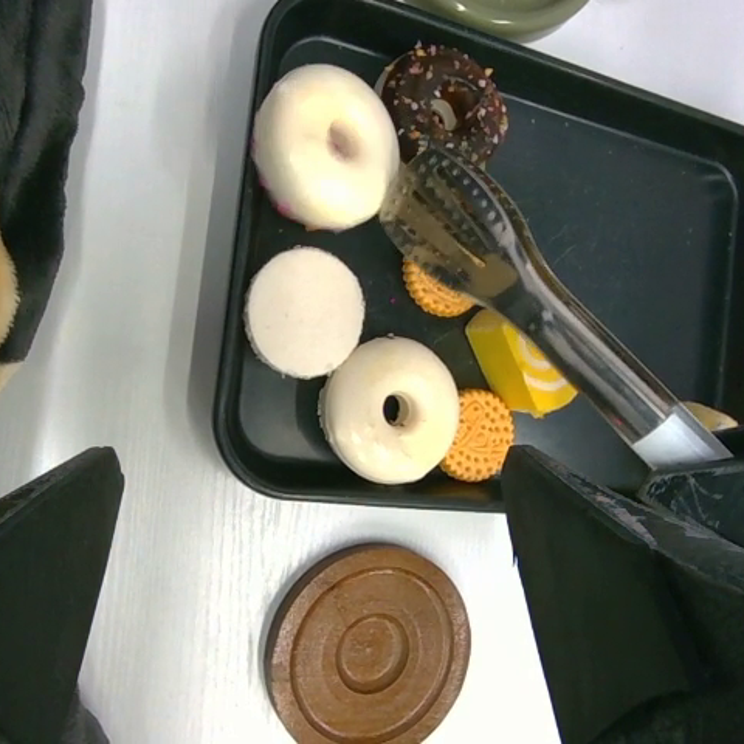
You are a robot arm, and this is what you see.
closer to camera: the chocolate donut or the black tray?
The chocolate donut is closer.
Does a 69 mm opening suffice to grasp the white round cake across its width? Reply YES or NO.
YES.
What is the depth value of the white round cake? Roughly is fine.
Approximately 298 mm.
